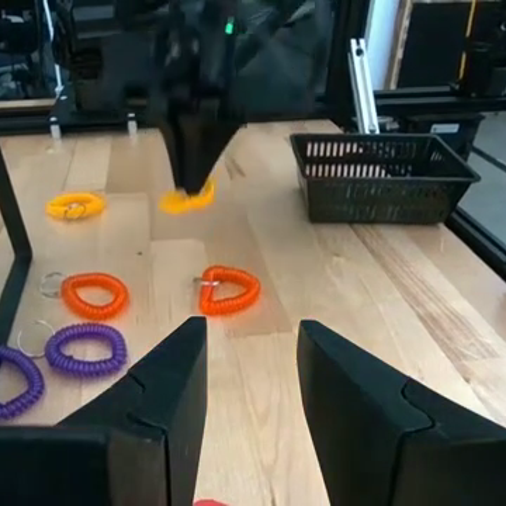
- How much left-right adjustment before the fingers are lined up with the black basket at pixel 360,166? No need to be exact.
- Right: 157 mm
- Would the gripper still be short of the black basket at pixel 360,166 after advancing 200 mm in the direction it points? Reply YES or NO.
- YES
